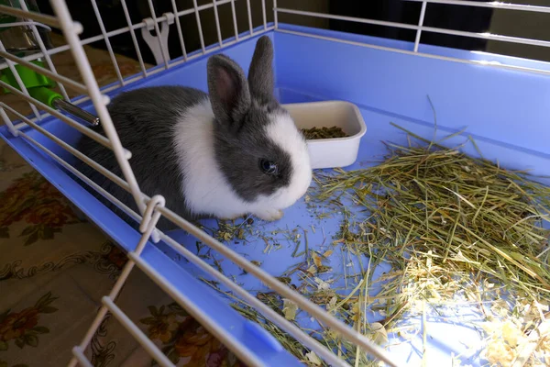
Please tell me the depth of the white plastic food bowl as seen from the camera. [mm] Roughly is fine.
Around 543 mm
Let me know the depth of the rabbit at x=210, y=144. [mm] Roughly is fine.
Around 393 mm
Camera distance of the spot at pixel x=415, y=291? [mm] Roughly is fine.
Around 374 mm
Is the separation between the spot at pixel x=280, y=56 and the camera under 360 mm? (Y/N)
N
